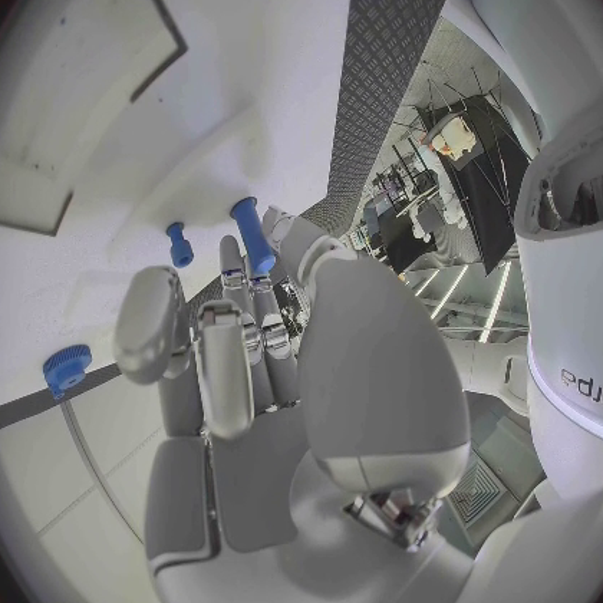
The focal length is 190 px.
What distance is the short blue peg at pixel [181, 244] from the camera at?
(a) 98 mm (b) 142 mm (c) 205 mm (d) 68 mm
a

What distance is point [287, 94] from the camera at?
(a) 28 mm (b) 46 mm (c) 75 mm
c

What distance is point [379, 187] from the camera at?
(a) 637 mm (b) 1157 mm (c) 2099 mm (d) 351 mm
c

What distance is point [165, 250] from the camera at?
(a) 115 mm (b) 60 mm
a

